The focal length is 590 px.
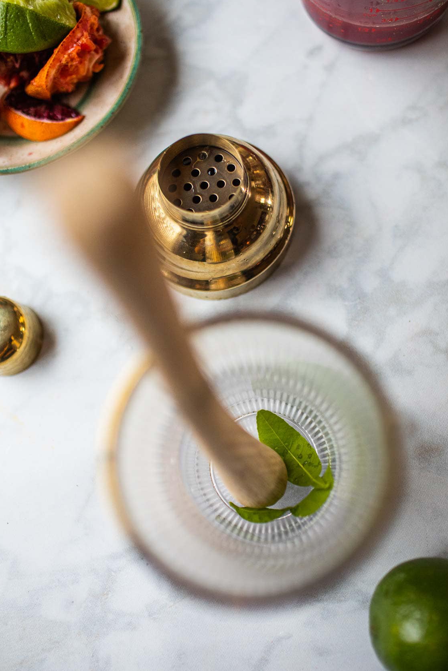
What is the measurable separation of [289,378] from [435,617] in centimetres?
19

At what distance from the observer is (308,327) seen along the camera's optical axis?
493 mm

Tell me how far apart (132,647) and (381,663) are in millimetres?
191

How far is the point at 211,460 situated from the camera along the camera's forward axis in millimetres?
427

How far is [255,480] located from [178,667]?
0.18m

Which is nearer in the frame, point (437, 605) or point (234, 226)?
point (437, 605)

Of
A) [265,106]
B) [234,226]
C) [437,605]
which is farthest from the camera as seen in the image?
[265,106]

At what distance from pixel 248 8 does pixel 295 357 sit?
338 millimetres

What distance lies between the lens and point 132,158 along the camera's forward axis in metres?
0.53

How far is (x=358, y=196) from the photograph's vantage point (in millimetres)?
511

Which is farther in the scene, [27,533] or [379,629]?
[27,533]

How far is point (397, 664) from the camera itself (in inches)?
14.8

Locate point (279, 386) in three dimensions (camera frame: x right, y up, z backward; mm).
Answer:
(45, -41, -473)

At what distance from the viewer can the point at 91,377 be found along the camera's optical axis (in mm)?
507

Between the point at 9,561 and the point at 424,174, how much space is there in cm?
49

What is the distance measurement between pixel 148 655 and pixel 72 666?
6 cm

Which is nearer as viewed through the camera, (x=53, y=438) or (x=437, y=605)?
(x=437, y=605)

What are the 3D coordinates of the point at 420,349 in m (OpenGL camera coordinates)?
(0.16, -0.01, -0.49)

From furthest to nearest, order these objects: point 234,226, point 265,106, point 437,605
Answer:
1. point 265,106
2. point 234,226
3. point 437,605

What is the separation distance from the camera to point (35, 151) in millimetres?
499

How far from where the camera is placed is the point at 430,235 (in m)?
0.50

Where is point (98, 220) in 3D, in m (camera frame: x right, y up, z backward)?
(-0.06, 0.06, -0.28)

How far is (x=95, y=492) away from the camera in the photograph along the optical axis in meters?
0.49
